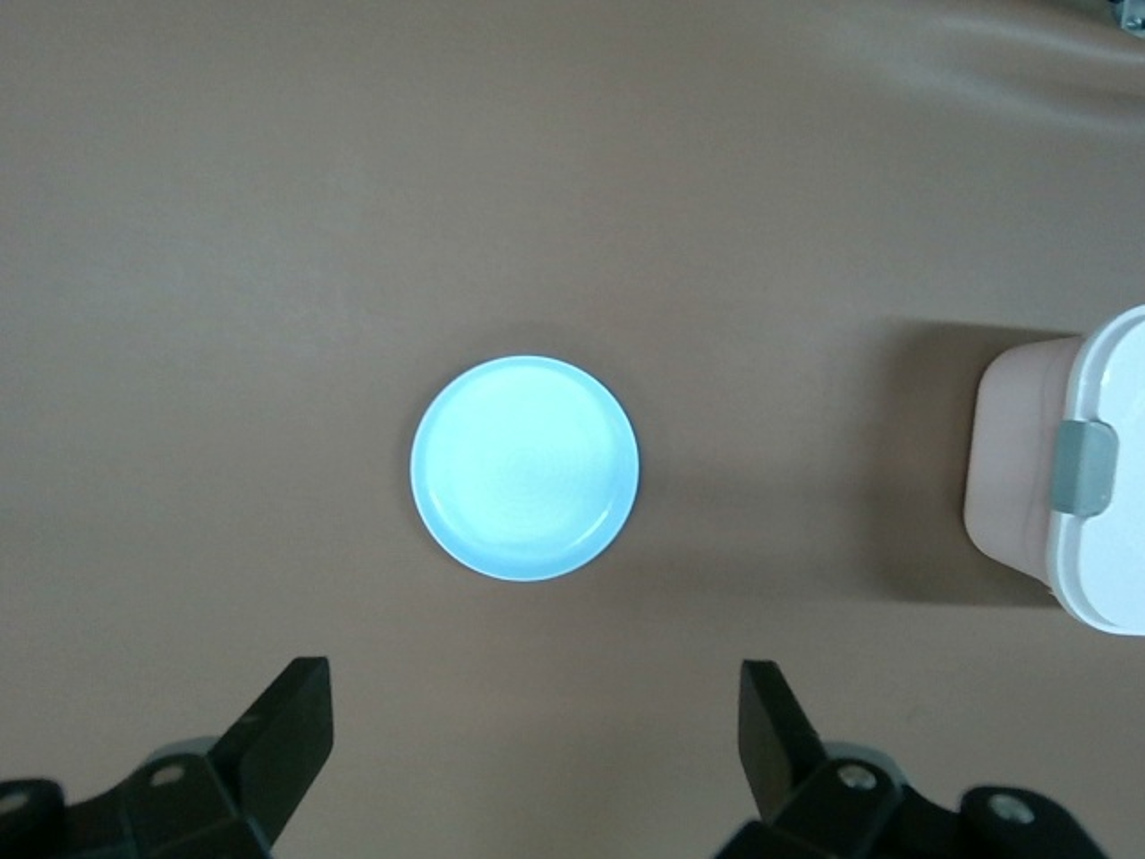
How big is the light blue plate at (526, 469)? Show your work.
True size ≈ 18.8 cm
Edge pixels: (410, 468), (639, 468)
Size in the image = 639 - 410 = 229 px
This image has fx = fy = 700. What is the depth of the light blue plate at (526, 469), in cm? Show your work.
Distance = focal length × true size / size in the image = 700 × 18.8 / 229 = 57.5 cm
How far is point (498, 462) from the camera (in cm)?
57.8
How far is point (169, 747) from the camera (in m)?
0.572
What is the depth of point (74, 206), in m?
0.529
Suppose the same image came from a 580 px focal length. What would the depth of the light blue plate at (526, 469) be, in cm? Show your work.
Distance = focal length × true size / size in the image = 580 × 18.8 / 229 = 47.6 cm
